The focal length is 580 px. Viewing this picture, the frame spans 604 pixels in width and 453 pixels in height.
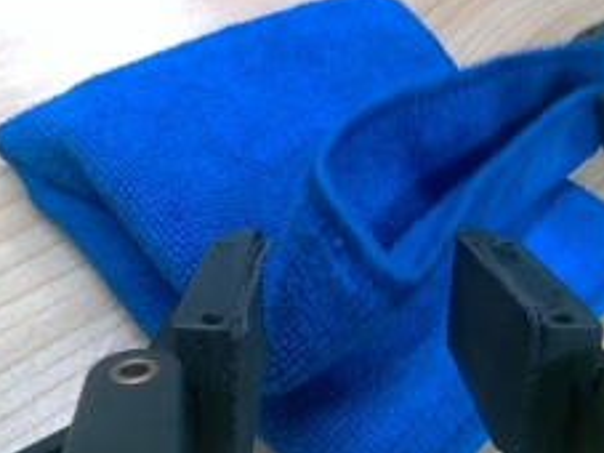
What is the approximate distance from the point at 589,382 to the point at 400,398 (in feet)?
0.174

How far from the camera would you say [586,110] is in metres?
0.172

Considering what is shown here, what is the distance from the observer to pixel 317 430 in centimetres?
11.7

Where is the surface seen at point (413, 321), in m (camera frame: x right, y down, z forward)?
(0.027, 0.022, 0.137)

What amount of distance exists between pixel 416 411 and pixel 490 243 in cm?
4.4

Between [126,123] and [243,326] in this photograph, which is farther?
[126,123]

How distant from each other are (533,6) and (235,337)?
29.6cm

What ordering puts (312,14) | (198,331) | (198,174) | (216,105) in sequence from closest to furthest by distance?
(198,331) < (198,174) < (216,105) < (312,14)

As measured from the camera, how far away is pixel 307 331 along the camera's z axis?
10.2cm

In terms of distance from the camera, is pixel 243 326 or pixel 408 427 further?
pixel 408 427

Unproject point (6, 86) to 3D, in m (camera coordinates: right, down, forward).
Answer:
(-0.096, -0.045, 0.187)

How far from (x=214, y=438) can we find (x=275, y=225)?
8.1cm

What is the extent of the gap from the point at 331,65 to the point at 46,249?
11.0cm

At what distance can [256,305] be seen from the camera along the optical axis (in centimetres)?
8.5

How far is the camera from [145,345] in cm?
14.3

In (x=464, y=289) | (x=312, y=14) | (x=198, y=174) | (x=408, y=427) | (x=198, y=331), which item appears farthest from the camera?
(x=312, y=14)

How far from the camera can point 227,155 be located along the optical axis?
0.526 feet

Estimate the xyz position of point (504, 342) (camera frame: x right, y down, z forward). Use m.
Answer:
(0.028, 0.016, 0.079)

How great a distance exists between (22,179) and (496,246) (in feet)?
0.423

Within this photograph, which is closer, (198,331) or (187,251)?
(198,331)

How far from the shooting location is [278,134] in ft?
0.572

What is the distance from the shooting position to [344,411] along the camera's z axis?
0.377 ft

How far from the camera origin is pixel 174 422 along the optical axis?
5.9 cm
